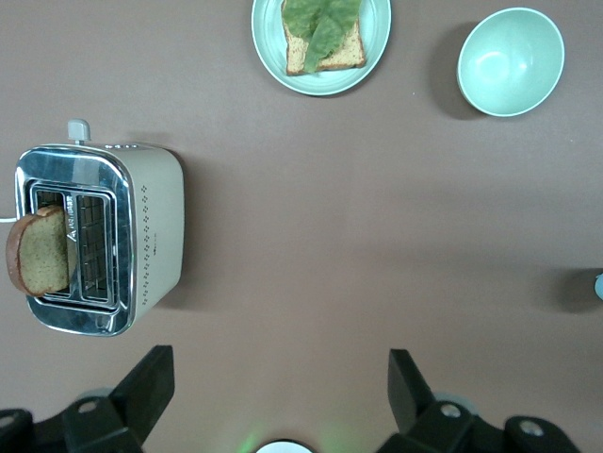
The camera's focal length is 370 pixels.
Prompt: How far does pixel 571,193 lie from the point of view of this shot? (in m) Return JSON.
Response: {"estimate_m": 0.567}

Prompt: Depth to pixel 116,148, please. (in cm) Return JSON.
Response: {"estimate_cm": 48.6}

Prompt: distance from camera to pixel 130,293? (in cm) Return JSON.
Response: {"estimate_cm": 47.1}

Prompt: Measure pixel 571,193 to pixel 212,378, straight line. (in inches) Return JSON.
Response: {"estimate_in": 27.4}

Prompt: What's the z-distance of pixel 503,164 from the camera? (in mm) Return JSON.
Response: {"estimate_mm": 564}

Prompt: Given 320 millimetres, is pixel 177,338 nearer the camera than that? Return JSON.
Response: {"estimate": false}

